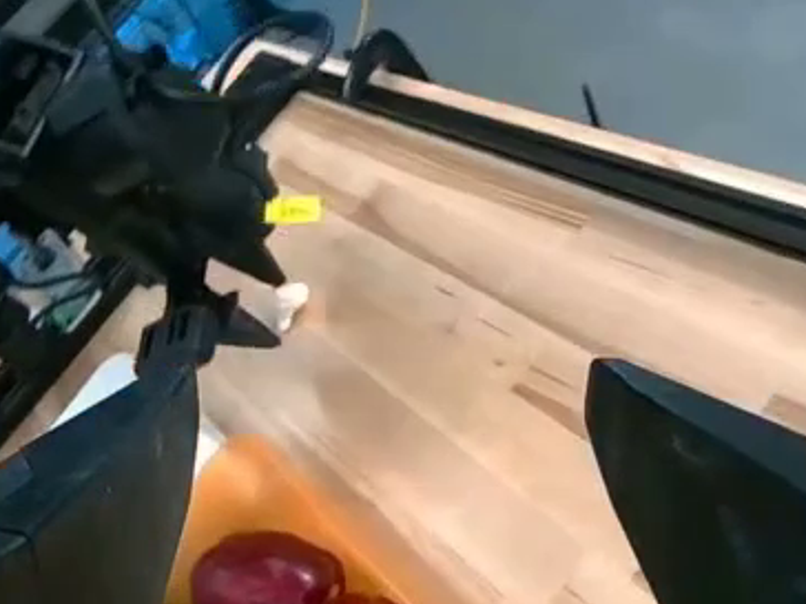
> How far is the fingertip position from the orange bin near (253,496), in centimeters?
Around 36.4 centimeters to the orange bin near (253,496).
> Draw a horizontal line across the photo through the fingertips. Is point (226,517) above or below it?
In the photo, point (226,517) is below the fingertips.
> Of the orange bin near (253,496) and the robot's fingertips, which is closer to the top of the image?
The robot's fingertips are closer to the top edge than the orange bin near (253,496).
